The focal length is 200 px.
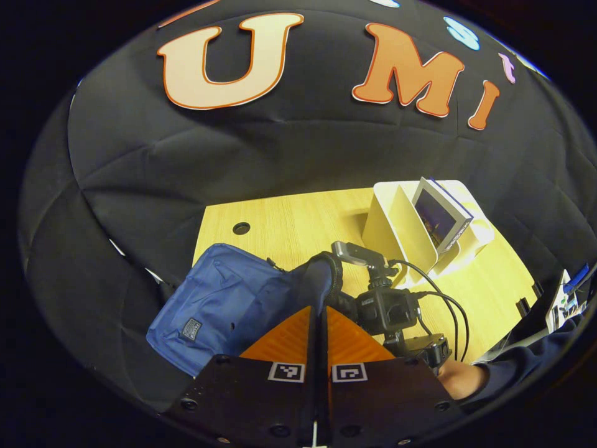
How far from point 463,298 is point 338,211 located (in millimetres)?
517

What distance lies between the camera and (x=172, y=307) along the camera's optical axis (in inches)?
11.79

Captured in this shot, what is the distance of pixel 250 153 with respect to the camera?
0.525 meters

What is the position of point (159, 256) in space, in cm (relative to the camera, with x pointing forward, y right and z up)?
(68.7, -59.5, -14.8)

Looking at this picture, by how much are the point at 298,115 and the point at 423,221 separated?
0.436 metres

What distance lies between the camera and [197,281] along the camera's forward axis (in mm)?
353

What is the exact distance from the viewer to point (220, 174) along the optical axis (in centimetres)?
57.6

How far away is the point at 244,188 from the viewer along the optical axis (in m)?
0.650

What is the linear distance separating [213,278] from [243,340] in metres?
0.153

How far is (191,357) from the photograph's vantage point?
0.757 feet

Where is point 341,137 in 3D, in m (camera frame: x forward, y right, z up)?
(0.507, 0.116, 0.278)

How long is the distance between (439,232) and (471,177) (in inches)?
28.34

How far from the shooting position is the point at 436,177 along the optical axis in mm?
687

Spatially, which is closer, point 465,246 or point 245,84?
point 245,84

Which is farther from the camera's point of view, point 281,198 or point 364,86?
point 281,198

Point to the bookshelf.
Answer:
(395, 231)

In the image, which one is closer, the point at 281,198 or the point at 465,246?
the point at 465,246

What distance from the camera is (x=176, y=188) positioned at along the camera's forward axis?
56.6cm
